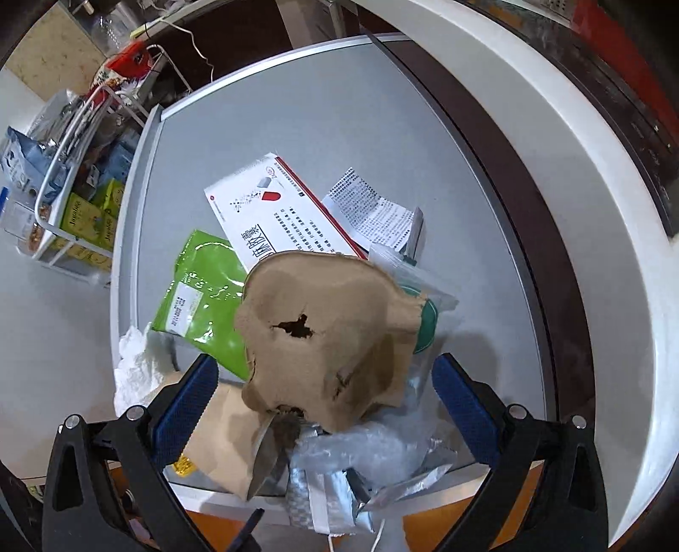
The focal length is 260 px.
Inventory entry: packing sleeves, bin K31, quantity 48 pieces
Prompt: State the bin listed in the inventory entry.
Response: The listed bin is K31.

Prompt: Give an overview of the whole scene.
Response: A two-fingered gripper with blue pads is positioned over a cluttered pile that includes a torn brown item, a green packet, a white box with red edging and some clear plastic. To the left, a white wire rack holds assorted packages. A broad white curved edge runs along the right side.

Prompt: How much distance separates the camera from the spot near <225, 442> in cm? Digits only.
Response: 13.0

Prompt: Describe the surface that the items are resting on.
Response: The items are resting on a smooth grey tabletop with a lighter rim.

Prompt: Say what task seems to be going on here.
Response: The gripper seems to be picking up or sorting discarded packaging.

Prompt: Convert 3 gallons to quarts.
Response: 3 gallons is equal to 12 quarts.

